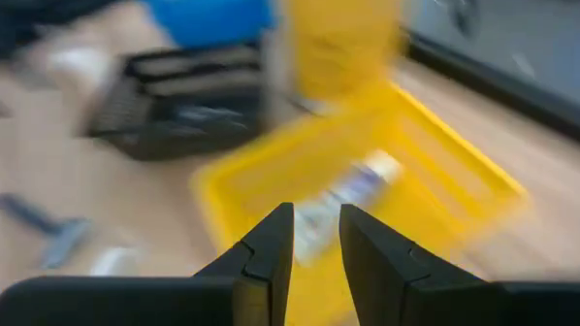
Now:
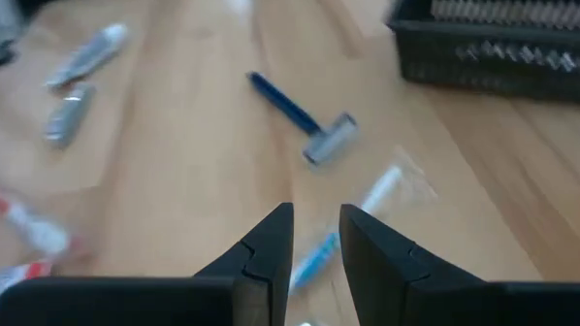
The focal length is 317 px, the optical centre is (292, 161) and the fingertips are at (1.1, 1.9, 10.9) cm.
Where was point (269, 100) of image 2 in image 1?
[5, 213]
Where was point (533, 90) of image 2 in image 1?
[219, 143]
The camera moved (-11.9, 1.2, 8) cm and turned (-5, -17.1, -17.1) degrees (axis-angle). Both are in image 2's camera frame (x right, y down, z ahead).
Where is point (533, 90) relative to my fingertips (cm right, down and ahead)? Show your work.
In image 1: (219, 143)
Lens distortion: small
Without the rotation = (219, 143) rotated by (5, 17.1, 17.1) degrees = (326, 109)
Shift in x = 326 - 533 = -207 px
Pixels from centre = 326 - 292 = 34 px
Depth = (focal length * move right - pixels from centre * move ahead) / shift = (317 * (-11.9) - 34 * 8) / (-207) = (-3772.3 - 272) / (-207) = -4044.3 / (-207) = 19.5 cm
Right of the camera: about 15.1 cm
Down from the camera: about -4.4 cm
Offset = (right, down, depth) - fingertips = (15.1, -4.4, 19.5) - (1.1, 1.9, 10.9) = (14.0, -6.3, 8.6) cm
If I closed now, would that point be between the fingertips? no
